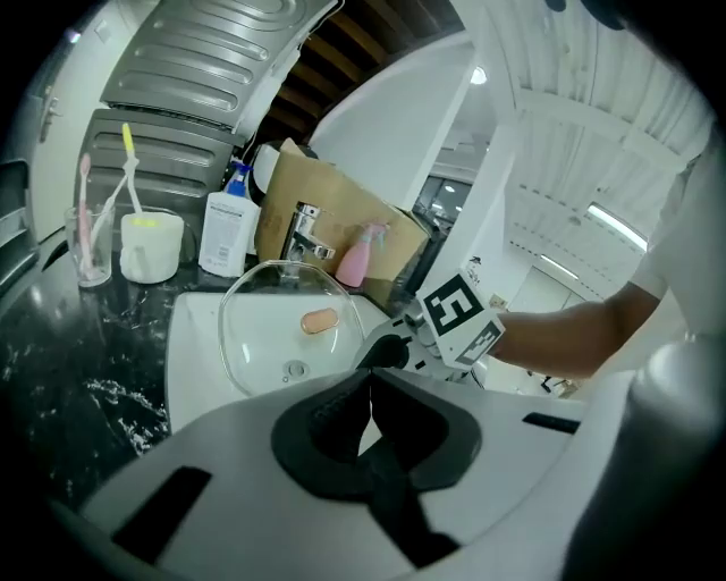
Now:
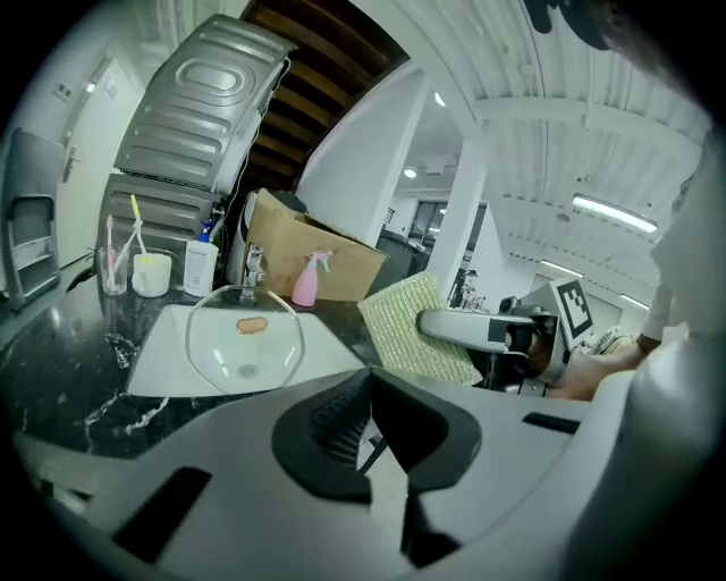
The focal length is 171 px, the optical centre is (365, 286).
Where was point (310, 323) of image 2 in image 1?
[364, 309]
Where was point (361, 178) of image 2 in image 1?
[394, 144]
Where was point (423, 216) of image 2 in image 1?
[428, 190]
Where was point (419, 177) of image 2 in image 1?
hidden
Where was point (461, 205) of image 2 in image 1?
[486, 191]
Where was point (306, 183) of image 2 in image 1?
[321, 141]
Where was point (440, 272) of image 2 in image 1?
[456, 255]
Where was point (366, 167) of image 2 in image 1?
[402, 133]
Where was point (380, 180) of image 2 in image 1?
[420, 151]
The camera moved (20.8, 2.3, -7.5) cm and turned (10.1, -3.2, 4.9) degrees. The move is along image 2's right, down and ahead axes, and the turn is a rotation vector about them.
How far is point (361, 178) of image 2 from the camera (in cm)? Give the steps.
In image 1: (394, 144)
Lens distortion: too large to triangulate
Depth ~ 115.2 cm
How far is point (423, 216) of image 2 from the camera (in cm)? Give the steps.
In image 1: (428, 190)
Lens distortion: too large to triangulate
Depth ~ 554.5 cm
